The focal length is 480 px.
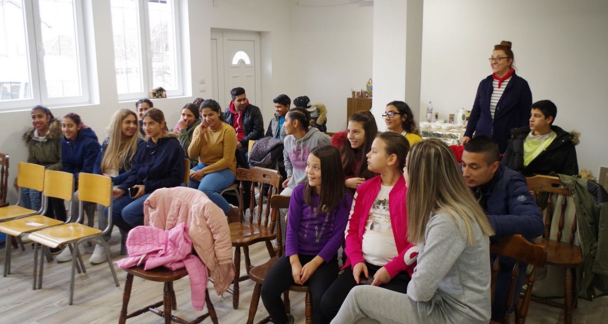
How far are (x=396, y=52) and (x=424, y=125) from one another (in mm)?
1825

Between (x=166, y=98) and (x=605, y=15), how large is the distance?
5256 mm

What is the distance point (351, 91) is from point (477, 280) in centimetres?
624

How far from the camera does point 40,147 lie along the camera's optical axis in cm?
426

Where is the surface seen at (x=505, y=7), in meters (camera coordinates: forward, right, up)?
(6.03, 2.55, 1.95)

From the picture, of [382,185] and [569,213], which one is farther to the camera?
[569,213]

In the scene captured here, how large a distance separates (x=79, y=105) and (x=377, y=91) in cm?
303

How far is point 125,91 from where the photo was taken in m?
5.61

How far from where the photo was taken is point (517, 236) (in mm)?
1823

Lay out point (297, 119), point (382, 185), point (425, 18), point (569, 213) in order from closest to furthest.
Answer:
point (382, 185) → point (569, 213) → point (297, 119) → point (425, 18)

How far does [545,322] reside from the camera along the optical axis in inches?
107

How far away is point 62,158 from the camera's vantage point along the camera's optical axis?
409 centimetres

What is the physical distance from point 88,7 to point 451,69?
14.9ft

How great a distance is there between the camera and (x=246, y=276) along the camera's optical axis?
3.20m

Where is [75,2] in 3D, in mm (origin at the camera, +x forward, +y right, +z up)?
(4936, -2377, 1662)

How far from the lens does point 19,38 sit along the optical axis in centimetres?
456

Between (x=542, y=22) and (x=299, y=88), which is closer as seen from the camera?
(x=542, y=22)

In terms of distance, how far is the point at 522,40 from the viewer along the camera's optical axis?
5998mm

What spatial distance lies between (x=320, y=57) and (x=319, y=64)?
12 cm

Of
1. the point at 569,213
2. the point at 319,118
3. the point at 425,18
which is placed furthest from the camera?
the point at 425,18

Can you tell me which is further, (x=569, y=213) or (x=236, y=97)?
(x=236, y=97)

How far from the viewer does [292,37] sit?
7.92 m

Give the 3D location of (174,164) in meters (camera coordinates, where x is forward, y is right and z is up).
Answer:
(3.60, -0.98, -0.02)
